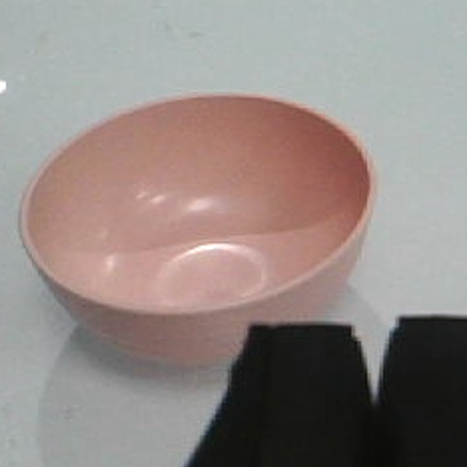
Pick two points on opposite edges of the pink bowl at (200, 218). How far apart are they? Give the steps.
Physical size ≈ 13.3 cm
Edge pixels: (54, 292), (360, 146)
Apparent size = √((360 − 54)² + (292 − 146)²) = 339 px
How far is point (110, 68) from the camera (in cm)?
57.0
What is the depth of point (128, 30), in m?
0.606
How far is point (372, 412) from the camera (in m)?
0.102
